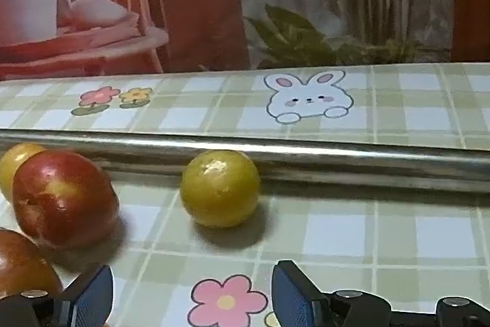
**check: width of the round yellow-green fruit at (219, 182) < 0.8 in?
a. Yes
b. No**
b

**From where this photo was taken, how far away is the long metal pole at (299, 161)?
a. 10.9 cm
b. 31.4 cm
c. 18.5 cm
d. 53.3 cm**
b

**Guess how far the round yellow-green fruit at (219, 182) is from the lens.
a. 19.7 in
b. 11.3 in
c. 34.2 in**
b

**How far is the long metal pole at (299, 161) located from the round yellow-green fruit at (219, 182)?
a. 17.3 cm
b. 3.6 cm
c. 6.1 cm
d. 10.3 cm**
c

